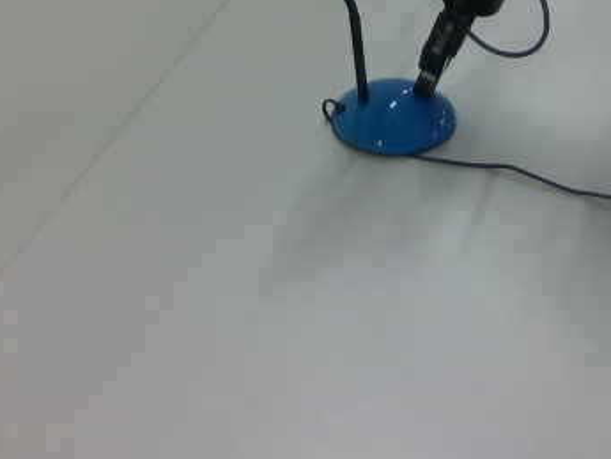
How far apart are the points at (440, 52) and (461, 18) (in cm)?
4.0
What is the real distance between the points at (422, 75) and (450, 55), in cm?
4.3
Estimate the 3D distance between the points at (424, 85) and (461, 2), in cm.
12.4
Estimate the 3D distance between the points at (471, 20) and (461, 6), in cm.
5.7
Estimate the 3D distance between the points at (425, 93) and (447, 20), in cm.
10.6
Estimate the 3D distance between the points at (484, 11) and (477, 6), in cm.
1.1
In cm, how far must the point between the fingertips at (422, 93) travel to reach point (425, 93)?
1.9
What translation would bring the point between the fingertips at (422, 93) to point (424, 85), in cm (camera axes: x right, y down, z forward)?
-0.1, -0.7, -2.2
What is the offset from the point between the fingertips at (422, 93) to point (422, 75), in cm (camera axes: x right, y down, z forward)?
-0.3, -1.8, -2.8
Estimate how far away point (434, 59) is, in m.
1.098
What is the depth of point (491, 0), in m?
1.077
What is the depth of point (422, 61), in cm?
111.8
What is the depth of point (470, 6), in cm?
107.7
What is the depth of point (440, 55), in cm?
108.9
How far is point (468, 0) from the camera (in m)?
1.075
